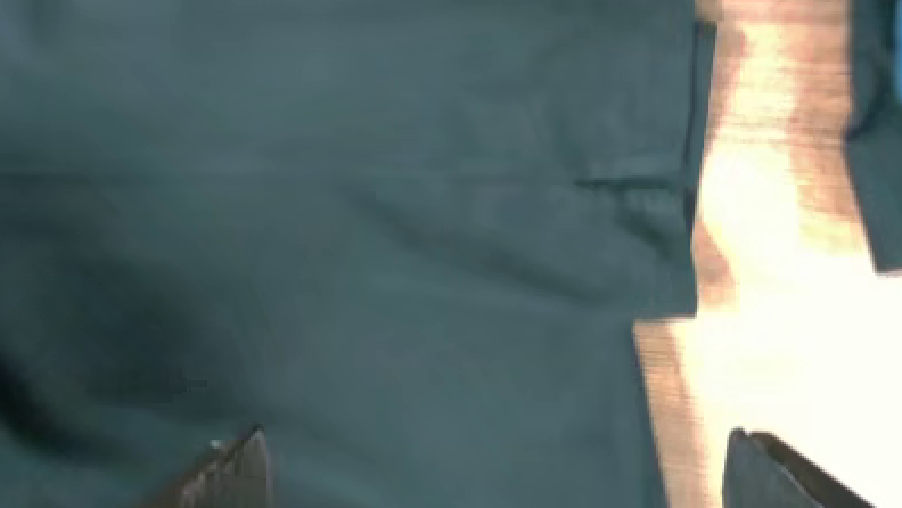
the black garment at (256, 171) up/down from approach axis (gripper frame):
Down: 5.8 centimeters
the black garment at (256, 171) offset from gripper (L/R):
Left: 11.8 centimeters
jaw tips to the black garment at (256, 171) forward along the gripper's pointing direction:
23.3 centimeters
